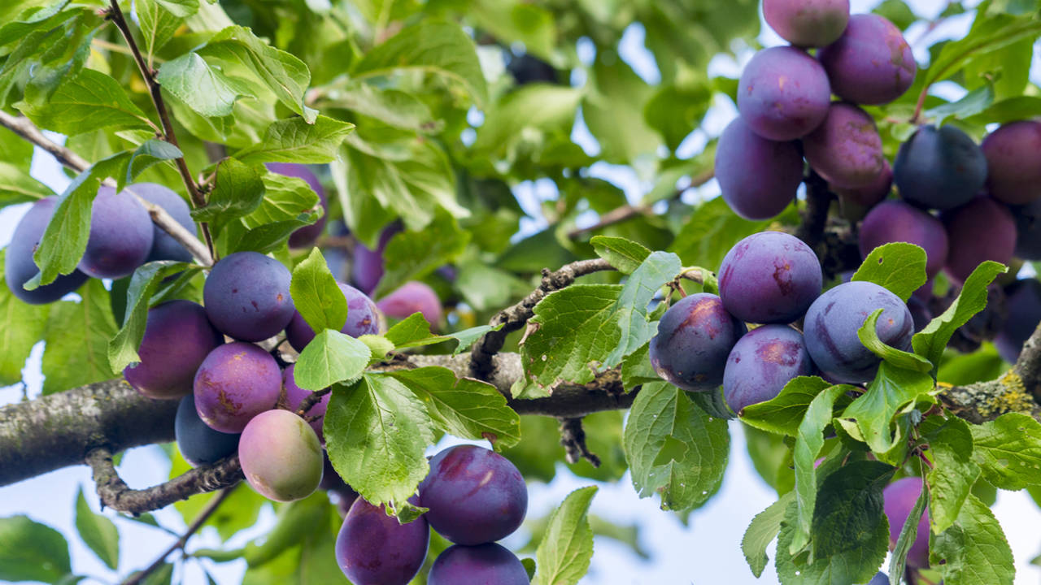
- Depth to the plum at (474, 495), please. Give it in cm. Return JSON.
- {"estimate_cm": 53.8}
- In this picture, how far from the camera is the serrated leaf at (378, 437)? Give it in cm. Return JSON.
- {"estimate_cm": 51.6}
- Distance from the plum cluster at (777, 341) to the plum at (474, 495)? Give it in cm. Return JSON.
- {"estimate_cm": 13.3}
- Find the depth of the plum cluster at (777, 341). Give it in cm. Return JSON.
- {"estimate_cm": 50.6}
